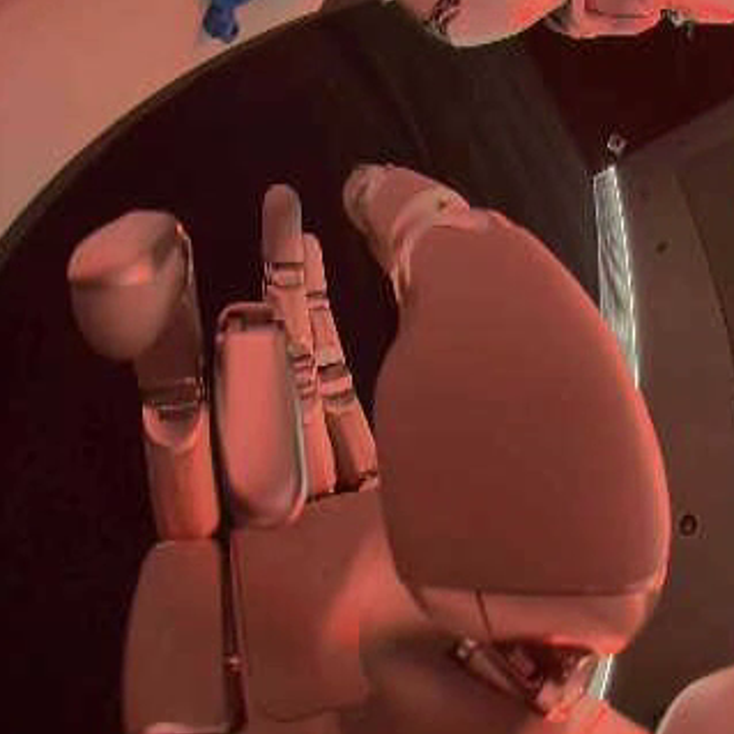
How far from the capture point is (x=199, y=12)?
12.0 centimetres

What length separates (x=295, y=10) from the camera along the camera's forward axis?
0.652 ft

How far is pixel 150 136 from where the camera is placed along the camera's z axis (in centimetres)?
15.1

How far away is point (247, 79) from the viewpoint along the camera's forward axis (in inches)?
7.65

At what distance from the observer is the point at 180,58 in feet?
0.455

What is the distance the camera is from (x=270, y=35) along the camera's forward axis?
0.658ft

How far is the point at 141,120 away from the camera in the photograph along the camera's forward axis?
0.470 feet

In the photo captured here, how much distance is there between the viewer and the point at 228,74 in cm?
18.2
